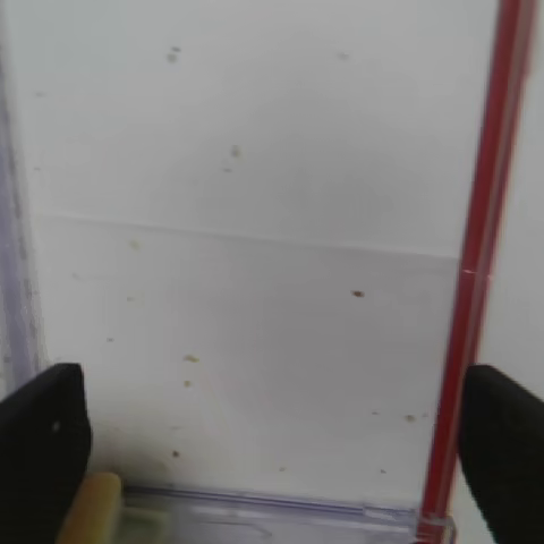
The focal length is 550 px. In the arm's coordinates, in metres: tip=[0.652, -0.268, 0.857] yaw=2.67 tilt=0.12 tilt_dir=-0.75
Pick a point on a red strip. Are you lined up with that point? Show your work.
Red strip: at (510, 57)
Going straight down, the gripper lands at: (301, 268)
Offset right in the picture ≈ 0.061 m
Offset up in the picture ≈ 0.072 m
Picture right, in the arm's axes = (cos(yaw), sin(yaw)) = (cos(2.67), sin(2.67)) = (-0.891, 0.454)
Picture up, in the arm's axes = (-sin(yaw), cos(yaw)) = (-0.454, -0.891)
Move = offset right * picture right + offset up * picture up = 0.061 * (-0.891, 0.454) + 0.072 * (-0.454, -0.891) = (-0.087, -0.036) m
Goal = tip + move = (0.652, -0.268) + (-0.087, -0.036) = (0.565, -0.304) m
Distance to move = sqrt((-0.087)^2 + (-0.036)^2) = 0.094 m
Lined up (within 0.02 m)? 0.094 >= 0.02, so no
